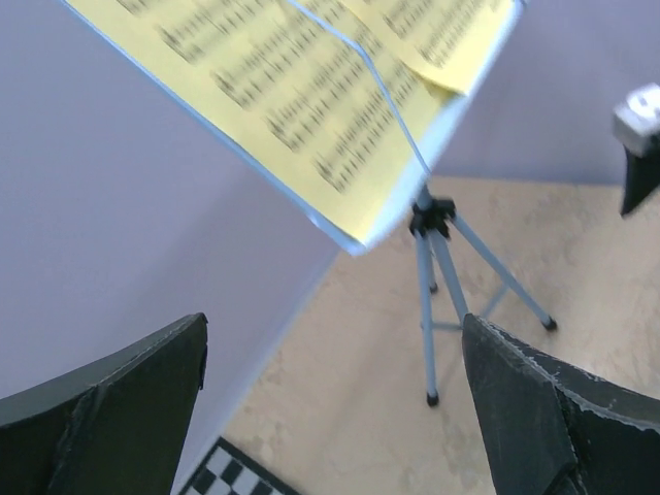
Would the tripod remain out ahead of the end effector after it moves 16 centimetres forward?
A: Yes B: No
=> A
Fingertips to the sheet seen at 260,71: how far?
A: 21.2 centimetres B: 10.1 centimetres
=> A
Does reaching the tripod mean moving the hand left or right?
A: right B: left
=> A
